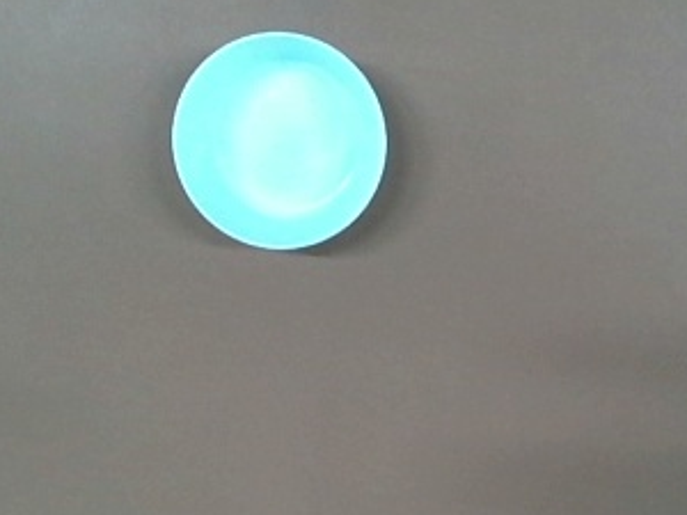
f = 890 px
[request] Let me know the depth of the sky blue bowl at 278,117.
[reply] 53.3 centimeters.
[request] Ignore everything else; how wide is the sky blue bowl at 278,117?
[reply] 12.2 centimeters.
